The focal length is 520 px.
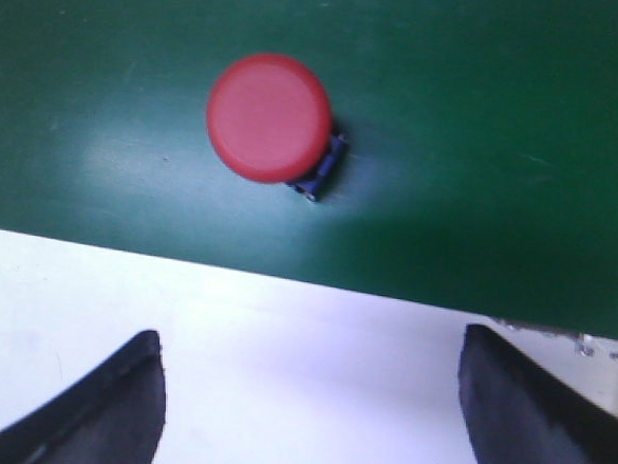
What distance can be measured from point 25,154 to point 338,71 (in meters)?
0.15

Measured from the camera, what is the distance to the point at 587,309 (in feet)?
0.73

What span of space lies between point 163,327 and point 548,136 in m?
0.23

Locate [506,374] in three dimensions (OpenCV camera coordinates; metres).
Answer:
(0.035, 0.025, 0.093)

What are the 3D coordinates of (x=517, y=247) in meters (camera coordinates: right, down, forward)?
(0.089, 0.007, 0.223)

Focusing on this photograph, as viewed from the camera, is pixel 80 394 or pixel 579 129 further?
pixel 579 129

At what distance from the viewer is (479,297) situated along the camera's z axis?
0.737ft

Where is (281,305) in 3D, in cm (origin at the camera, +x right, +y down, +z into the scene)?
(-1.6, 4.3, 30.2)

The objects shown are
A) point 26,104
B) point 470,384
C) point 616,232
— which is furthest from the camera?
point 26,104

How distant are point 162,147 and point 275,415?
0.17 meters

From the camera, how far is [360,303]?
29.8cm

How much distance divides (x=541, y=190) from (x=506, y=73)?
2.05 inches

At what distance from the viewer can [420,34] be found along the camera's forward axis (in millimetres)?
225

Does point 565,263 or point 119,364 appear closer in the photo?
point 119,364

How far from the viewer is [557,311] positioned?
0.729 ft

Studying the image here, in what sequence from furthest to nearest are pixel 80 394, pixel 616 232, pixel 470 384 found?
1. pixel 616 232
2. pixel 470 384
3. pixel 80 394

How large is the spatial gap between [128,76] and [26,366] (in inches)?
7.55

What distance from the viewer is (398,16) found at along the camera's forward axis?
8.88 inches

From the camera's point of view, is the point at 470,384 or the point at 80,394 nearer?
the point at 80,394

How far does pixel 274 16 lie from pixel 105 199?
11.2cm

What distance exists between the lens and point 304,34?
0.751ft

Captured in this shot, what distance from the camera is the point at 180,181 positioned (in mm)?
235

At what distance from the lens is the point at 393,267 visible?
22.8 cm
